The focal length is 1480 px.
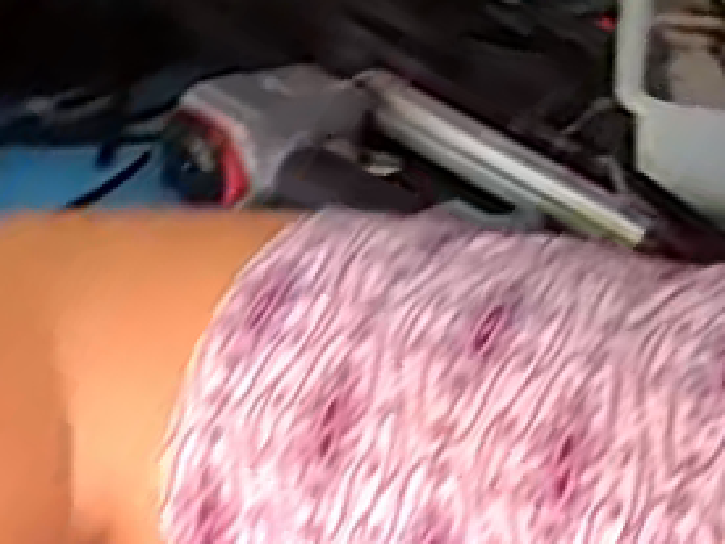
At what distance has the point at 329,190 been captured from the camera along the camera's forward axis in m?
0.794

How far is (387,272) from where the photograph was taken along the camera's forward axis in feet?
0.954

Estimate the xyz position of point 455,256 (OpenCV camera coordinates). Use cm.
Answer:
(1.8, -0.3, 29.0)

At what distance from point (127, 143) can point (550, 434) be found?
0.630 m

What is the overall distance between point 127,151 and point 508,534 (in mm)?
618

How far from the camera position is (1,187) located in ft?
2.789

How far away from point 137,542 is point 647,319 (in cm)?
12.4

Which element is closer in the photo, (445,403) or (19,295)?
(445,403)

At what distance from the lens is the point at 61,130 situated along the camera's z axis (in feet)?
2.853

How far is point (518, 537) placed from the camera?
0.259 metres

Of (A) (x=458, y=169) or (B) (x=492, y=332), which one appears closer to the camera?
(B) (x=492, y=332)

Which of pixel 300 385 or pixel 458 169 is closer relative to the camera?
pixel 300 385

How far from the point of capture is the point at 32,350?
31.0cm

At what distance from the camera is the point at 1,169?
855 millimetres

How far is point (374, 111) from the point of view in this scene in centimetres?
84.8

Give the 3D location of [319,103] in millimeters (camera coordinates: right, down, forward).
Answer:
(-24, -93, 824)

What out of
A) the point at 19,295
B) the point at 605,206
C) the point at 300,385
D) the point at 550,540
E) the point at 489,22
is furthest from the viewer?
the point at 489,22

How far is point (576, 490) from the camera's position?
252 millimetres

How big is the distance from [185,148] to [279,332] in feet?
1.674

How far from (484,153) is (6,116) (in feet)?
0.913

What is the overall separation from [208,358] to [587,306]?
77 millimetres

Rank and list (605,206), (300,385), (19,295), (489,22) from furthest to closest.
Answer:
(489,22)
(605,206)
(19,295)
(300,385)

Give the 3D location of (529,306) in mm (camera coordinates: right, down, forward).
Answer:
(31, 6, 273)
